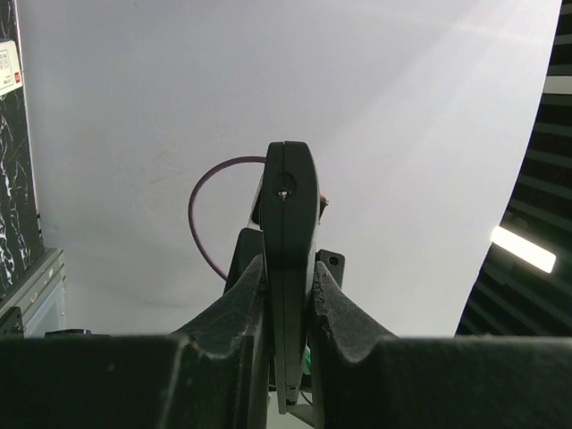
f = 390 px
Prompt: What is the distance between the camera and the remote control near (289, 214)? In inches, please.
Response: 3.6

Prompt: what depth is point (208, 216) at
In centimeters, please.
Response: 77.6

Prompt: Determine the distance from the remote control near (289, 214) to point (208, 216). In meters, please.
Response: 0.701

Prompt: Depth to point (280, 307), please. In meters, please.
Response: 0.101

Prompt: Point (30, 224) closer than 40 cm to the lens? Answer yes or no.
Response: No.

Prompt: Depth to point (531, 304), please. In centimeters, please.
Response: 244.6

